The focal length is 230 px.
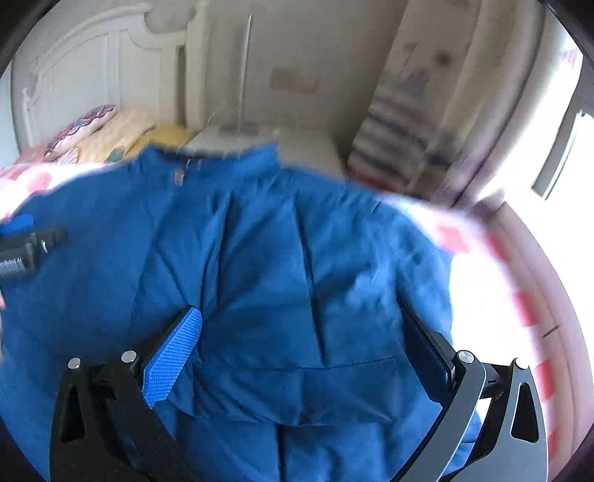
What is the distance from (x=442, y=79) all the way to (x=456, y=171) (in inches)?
13.22

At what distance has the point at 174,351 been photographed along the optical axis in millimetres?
76

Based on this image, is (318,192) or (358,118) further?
(358,118)

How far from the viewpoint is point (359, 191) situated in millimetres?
228

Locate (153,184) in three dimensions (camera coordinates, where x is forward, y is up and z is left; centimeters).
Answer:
(20.0, 6.3, 15.5)

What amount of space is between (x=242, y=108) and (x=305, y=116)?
0.825ft

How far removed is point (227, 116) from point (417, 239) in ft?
2.90

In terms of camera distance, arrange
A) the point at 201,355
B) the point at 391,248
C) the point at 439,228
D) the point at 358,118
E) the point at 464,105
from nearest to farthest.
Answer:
the point at 201,355
the point at 391,248
the point at 439,228
the point at 464,105
the point at 358,118

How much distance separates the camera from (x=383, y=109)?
530 mm

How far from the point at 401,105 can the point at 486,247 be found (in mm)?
452

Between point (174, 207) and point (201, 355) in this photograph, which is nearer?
point (201, 355)

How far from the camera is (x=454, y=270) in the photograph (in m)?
0.21

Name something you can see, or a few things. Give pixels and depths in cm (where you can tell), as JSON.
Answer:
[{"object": "sheet", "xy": [479, 267], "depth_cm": 21.9}, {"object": "jacket", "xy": [260, 278]}]

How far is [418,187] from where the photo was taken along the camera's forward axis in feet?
1.58

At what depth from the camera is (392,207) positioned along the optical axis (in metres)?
0.22

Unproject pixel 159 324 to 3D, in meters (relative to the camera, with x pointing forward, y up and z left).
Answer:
(0.098, -0.042, 0.073)

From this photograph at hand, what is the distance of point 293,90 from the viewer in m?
0.72

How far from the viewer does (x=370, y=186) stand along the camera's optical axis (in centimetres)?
63.0
